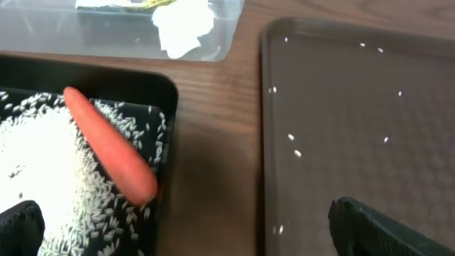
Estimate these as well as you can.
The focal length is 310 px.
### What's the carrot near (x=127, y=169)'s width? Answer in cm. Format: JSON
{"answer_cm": 2.6}

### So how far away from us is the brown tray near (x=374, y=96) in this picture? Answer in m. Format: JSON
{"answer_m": 0.340}

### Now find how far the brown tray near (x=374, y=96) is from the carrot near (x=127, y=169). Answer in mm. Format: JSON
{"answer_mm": 282}

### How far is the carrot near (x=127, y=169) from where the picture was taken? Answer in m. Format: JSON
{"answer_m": 0.240}

